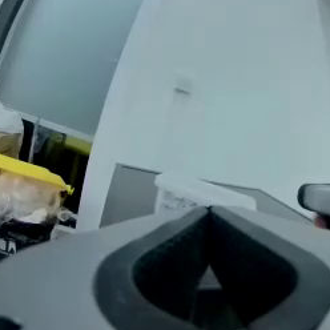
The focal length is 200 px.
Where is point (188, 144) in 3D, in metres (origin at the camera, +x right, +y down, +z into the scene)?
(0.127, -0.112, 1.107)

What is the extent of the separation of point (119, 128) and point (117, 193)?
0.614m

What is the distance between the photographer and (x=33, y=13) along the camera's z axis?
3.512 feet

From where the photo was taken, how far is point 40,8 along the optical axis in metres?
1.064

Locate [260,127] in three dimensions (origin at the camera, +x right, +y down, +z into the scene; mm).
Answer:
(588, -218, 1135)

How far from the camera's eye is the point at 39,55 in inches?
45.98

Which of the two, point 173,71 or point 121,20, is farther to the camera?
point 121,20

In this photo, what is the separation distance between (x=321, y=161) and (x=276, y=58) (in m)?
0.899

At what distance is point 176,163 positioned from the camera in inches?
44.48

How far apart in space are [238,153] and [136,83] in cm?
72.3

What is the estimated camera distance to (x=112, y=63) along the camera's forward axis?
123.0cm

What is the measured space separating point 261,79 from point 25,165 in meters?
1.283

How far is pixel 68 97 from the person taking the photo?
4.186 feet

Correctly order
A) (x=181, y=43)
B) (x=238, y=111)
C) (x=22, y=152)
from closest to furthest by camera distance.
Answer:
(x=181, y=43), (x=238, y=111), (x=22, y=152)

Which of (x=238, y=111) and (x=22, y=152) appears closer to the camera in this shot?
(x=238, y=111)

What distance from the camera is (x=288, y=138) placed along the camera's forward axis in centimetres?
118.6

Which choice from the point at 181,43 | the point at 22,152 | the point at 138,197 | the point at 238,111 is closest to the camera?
the point at 138,197

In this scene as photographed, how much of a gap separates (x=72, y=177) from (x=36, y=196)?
94.4 cm

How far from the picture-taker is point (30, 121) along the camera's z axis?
4.227 feet

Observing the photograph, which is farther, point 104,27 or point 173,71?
point 104,27

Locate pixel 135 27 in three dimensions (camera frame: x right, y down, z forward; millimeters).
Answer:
(-184, -690, 876)

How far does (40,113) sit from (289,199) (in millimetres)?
1852

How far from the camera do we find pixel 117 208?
1.333 feet
